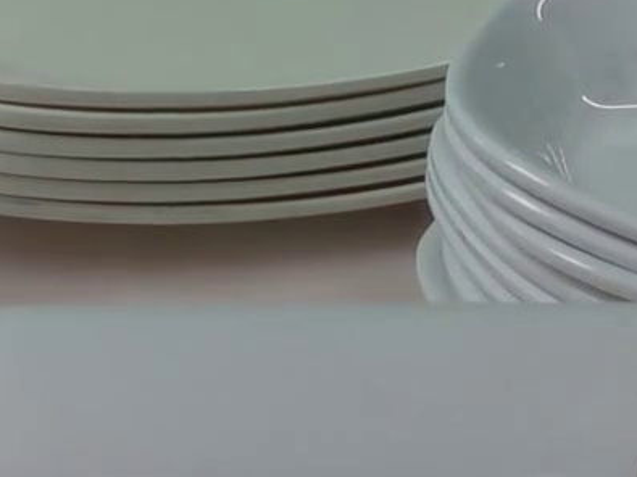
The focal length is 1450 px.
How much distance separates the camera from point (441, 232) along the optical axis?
1.023 ft

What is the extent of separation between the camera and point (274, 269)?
406mm

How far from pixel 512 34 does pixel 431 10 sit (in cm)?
9.2

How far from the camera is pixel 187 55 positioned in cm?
39.7

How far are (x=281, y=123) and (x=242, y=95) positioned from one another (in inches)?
0.52

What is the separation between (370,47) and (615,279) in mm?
150

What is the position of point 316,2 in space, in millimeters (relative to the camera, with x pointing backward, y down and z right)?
(-430, -70, 0)

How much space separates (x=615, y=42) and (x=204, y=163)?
0.10 meters

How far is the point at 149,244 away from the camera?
1.352 ft

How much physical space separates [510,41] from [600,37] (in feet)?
0.09

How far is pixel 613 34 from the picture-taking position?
0.35 metres

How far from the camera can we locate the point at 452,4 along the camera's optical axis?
425mm

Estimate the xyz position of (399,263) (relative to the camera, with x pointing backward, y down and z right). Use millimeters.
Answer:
(-412, 7, 23)

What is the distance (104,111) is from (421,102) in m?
0.08

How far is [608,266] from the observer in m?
0.27

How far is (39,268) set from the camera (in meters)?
0.40

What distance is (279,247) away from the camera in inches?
16.34

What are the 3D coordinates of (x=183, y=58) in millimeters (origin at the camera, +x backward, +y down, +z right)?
(-395, -49, -37)
